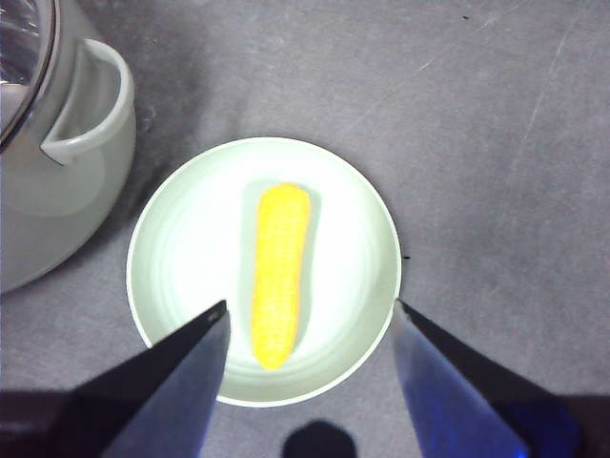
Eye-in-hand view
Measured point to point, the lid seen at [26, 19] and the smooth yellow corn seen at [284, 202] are 0.234 meters apart.
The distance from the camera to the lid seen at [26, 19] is 0.316 meters.
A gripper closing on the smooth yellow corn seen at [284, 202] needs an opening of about 0.032 meters.
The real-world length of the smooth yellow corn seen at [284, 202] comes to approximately 0.133 meters.
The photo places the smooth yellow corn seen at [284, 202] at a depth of 0.316 meters.
